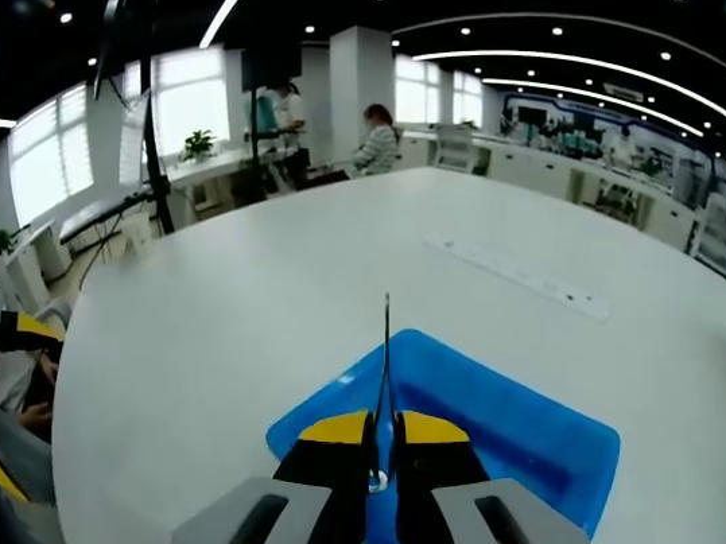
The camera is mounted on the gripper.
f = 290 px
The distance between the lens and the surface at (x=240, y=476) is 5.5 inches.
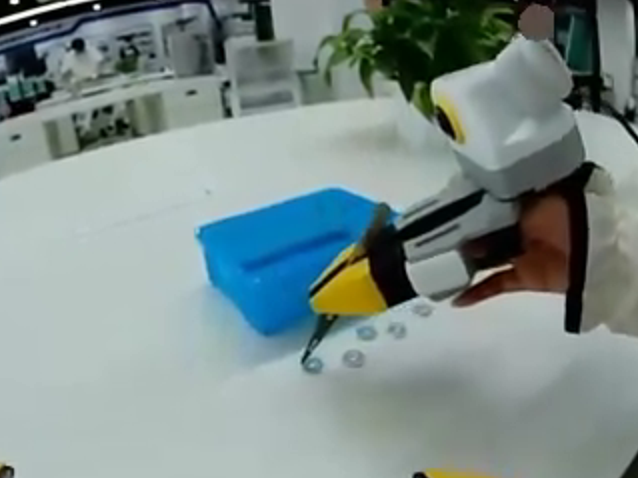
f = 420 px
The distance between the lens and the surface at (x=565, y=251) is 8.3 inches.
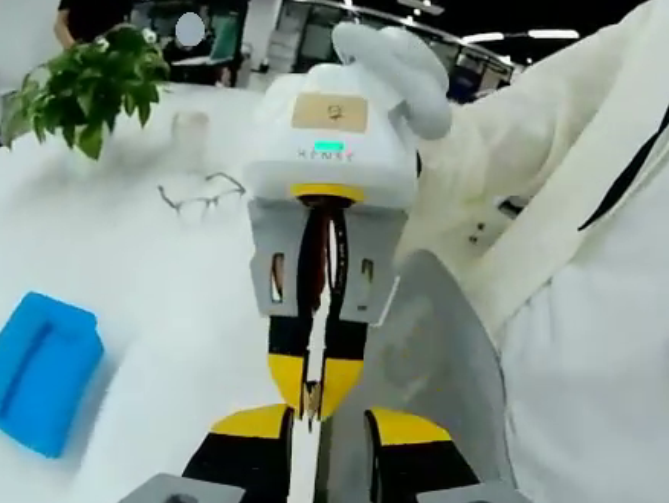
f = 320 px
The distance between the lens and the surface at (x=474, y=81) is 189.3 inches.
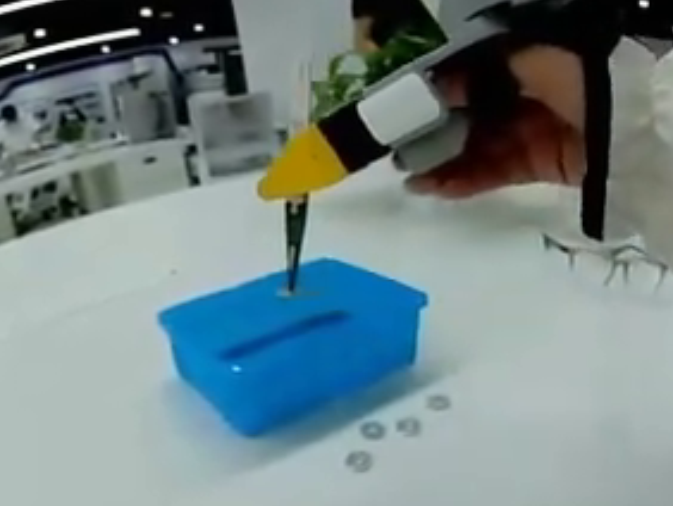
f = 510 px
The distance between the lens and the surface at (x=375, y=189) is 38.7 inches.
